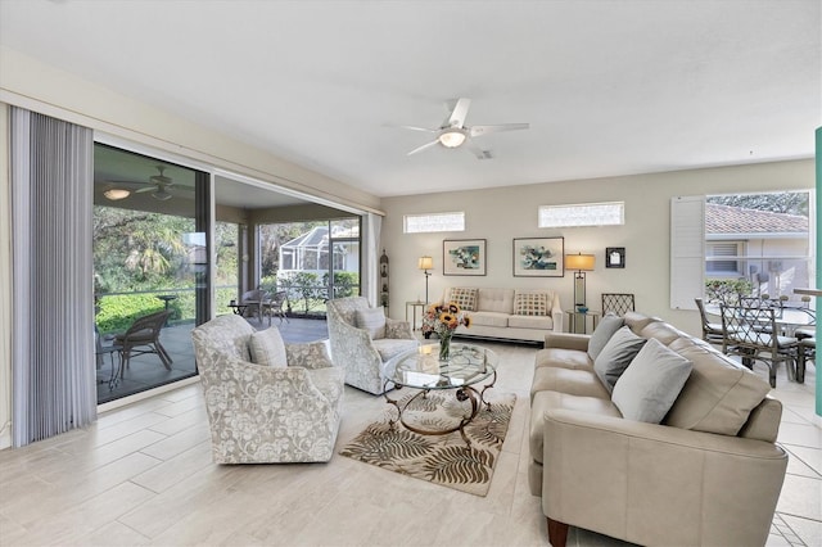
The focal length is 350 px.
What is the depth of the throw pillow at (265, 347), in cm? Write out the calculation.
Edge pixels: (273, 326), (273, 367)
Actual size ≈ 29.9 cm
Size in the image = 367 - 326 = 41 px
Distance from the camera = focal length · actual size / size in the image = 350 · 29.9 / 41 = 255.2 cm
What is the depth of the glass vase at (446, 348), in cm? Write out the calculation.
Edge pixels: (446, 332), (443, 360)
Actual size ≈ 24.6 cm
Size in the image = √((446 - 443)² + (360 - 332)²) = 28 px
Distance from the camera = focal length · actual size / size in the image = 350 · 24.6 / 28 = 307.5 cm
